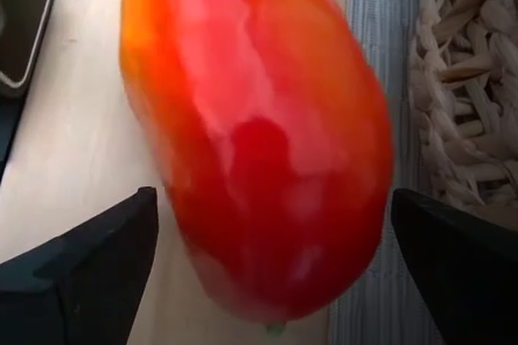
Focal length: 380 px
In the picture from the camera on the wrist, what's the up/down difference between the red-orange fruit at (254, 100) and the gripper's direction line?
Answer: 3.5cm up
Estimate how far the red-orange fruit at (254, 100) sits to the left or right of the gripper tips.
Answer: 0.9cm left
